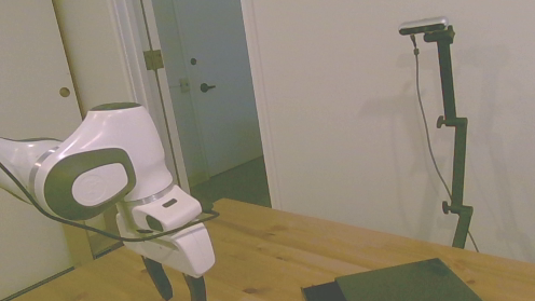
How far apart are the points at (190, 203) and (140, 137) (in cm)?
11.4
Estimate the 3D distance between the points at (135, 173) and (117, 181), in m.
0.030
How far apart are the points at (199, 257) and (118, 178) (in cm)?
15.6
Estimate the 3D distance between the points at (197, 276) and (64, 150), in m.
0.267
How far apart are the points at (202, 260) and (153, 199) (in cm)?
11.0
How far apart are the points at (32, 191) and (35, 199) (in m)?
0.013
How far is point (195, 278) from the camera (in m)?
0.643
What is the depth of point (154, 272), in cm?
70.3
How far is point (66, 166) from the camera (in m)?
0.502
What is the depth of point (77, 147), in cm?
52.4
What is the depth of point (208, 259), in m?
0.607
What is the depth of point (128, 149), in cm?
56.4
